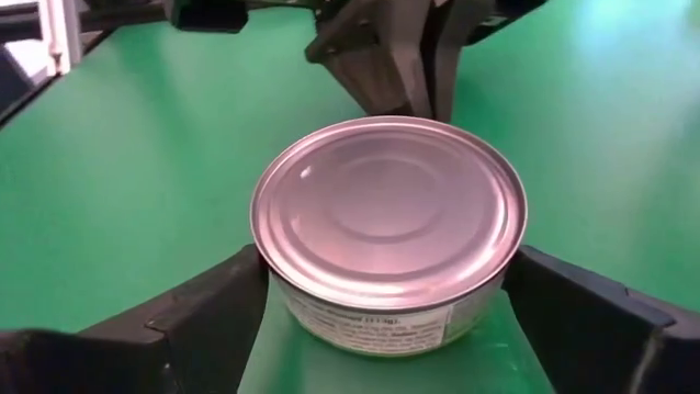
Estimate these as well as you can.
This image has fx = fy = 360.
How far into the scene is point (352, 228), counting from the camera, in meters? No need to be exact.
0.10 m from the camera.
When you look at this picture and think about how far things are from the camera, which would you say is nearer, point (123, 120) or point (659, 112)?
It's point (659, 112).
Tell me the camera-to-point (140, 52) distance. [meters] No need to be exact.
Looks like 0.32 m.
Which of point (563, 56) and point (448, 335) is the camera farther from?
Point (563, 56) lies farther out.
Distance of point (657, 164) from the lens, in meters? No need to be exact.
Depth: 0.16 m.
